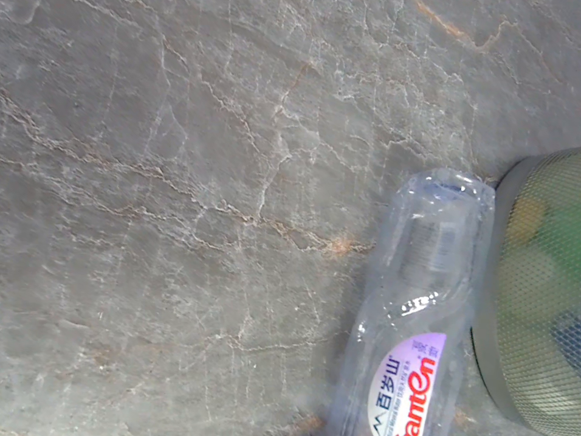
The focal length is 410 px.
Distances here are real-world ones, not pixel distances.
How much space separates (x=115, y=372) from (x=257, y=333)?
8.0cm

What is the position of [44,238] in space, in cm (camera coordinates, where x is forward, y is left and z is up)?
(15.4, 10.4, -0.7)

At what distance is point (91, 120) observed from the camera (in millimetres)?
170

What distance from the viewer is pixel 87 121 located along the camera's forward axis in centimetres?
16.8

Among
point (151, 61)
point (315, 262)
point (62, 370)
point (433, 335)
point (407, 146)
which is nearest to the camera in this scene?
point (62, 370)

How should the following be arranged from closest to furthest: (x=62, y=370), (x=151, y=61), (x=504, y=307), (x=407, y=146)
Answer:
(x=62, y=370) → (x=151, y=61) → (x=407, y=146) → (x=504, y=307)

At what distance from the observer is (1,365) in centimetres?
14.1

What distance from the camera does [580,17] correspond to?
0.463m

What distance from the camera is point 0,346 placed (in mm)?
141

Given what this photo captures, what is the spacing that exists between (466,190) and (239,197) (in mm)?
129

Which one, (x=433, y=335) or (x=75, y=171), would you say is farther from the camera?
(x=433, y=335)

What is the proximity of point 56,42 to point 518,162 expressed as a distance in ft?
1.184

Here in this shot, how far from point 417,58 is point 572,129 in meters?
0.213

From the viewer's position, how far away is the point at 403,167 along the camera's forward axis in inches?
11.94

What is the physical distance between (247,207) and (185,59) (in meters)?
0.077

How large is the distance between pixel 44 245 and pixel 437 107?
276 millimetres

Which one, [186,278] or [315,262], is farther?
[315,262]

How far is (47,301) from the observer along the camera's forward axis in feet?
0.505

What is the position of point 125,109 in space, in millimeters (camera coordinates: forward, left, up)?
(180, 76, 47)

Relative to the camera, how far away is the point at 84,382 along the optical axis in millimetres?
163

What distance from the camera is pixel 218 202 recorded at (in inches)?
8.32

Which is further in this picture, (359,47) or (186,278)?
(359,47)

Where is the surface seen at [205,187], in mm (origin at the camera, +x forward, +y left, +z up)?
(206, 44, 15)
